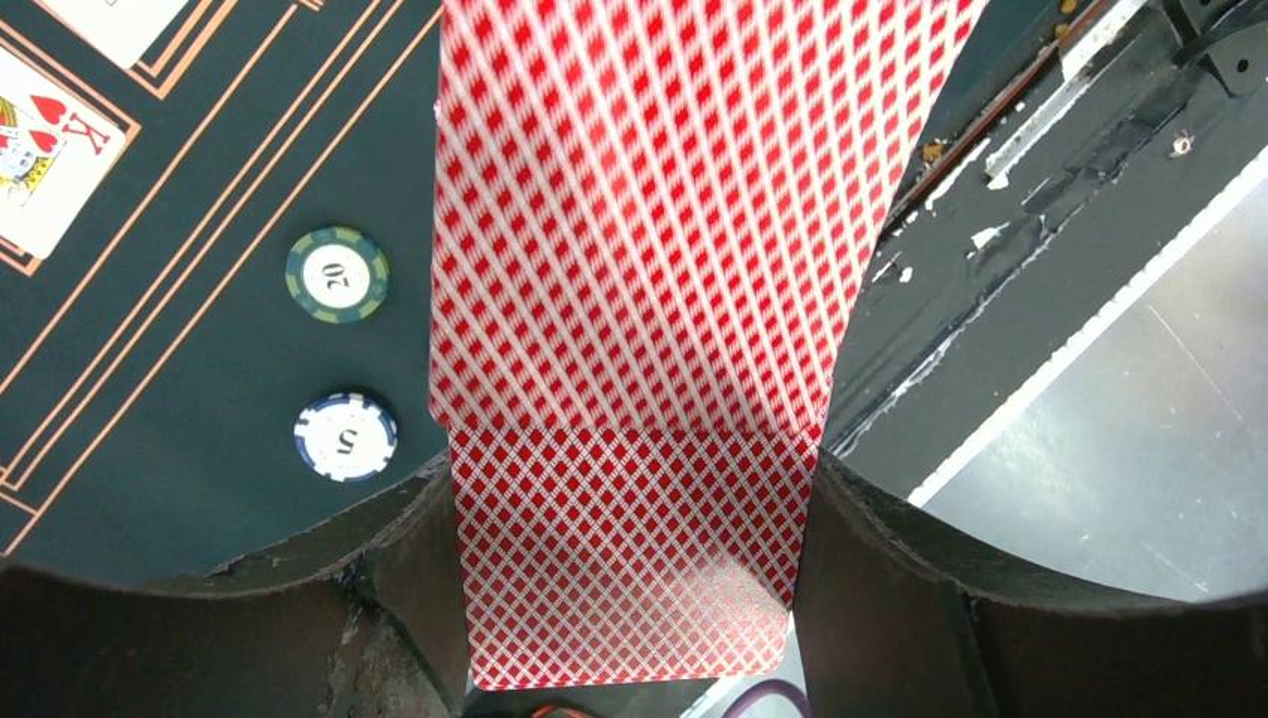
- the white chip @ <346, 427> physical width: 4.3 centimetres
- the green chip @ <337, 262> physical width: 4.1 centimetres
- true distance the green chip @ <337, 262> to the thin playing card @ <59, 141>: 10.8 centimetres
